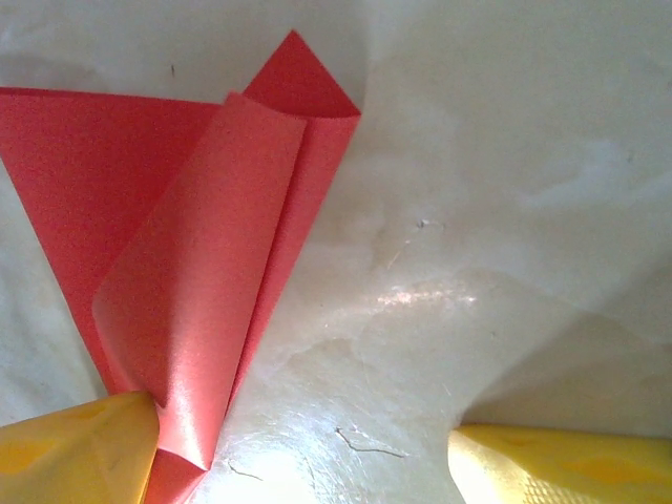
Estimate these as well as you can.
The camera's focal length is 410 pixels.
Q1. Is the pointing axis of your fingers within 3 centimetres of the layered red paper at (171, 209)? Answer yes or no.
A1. No.

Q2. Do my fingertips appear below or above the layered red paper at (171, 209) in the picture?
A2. Below.

